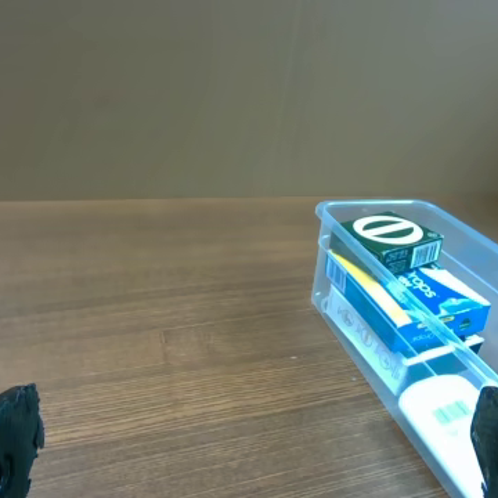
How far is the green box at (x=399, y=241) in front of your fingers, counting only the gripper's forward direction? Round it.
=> Approximately 10 inches.
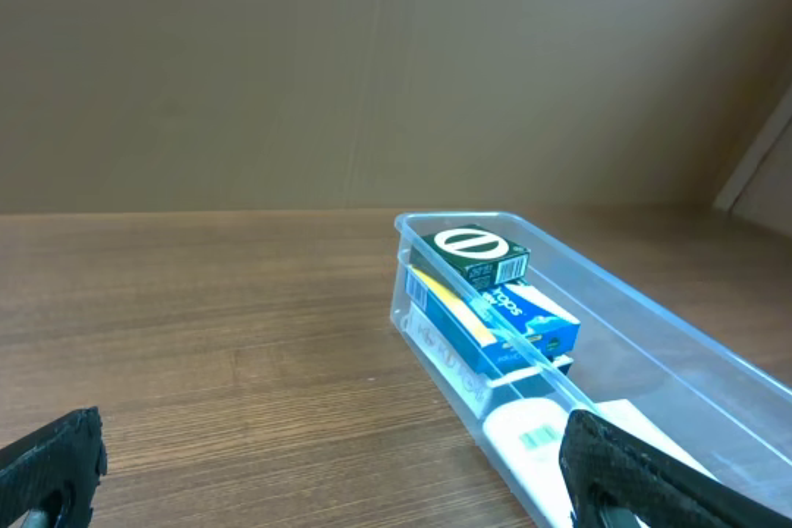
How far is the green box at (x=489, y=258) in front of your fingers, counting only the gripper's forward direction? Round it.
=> Approximately 10 inches.
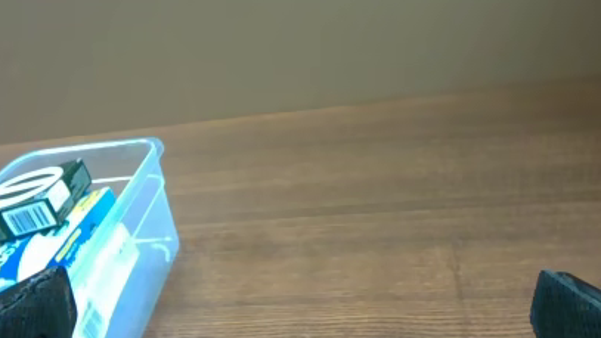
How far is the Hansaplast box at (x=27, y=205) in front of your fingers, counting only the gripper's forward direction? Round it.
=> Approximately 8 inches.
